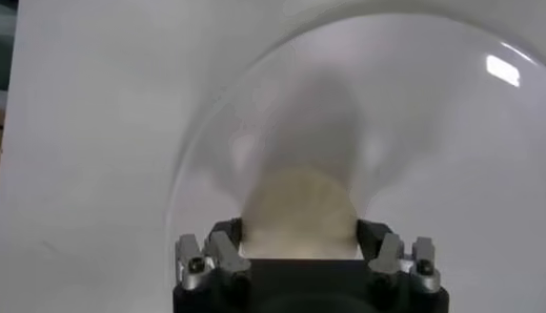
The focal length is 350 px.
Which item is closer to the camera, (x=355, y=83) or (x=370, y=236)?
(x=370, y=236)

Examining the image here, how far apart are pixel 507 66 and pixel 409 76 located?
6.9 centimetres

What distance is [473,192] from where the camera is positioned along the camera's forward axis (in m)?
0.25

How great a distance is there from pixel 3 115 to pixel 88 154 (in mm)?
734

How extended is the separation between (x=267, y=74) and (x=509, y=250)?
22.2 centimetres

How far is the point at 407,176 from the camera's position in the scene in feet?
0.83

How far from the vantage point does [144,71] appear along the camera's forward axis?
256mm

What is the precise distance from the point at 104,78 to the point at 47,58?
0.04 m

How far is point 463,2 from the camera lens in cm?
25.4

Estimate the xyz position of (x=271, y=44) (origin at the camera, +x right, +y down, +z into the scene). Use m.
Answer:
(-0.001, -0.084, 0.256)

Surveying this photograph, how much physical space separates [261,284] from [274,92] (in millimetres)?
132

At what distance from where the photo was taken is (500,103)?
0.802ft

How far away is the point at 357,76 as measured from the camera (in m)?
0.24

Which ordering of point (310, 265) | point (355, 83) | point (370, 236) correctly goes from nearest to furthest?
point (310, 265), point (370, 236), point (355, 83)

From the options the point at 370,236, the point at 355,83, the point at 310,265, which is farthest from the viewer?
the point at 355,83

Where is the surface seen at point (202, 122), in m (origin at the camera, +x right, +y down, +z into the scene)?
(-0.052, -0.026, 0.257)

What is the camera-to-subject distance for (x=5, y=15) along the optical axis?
726 mm

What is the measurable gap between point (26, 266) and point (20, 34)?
6.76 inches

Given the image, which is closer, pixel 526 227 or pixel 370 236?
pixel 370 236

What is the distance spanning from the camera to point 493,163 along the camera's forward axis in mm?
251

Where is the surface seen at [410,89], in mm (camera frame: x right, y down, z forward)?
(101, -49, 247)

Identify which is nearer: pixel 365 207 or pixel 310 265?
pixel 310 265

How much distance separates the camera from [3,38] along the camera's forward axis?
2.463ft
